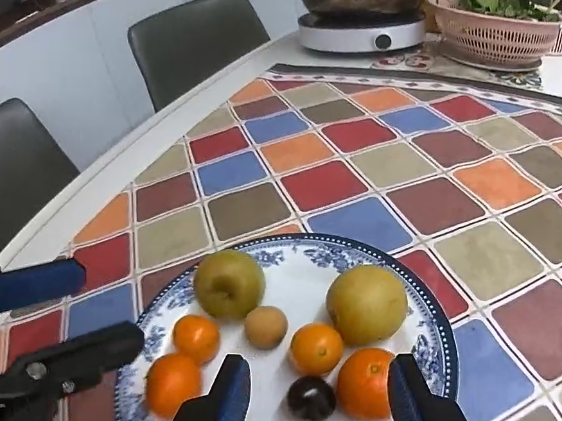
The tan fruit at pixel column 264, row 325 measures 27 mm across.
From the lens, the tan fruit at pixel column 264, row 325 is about 245 mm away.
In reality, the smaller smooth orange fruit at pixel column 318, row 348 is 30 mm wide.
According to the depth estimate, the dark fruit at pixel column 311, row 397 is 206 mm from the camera.
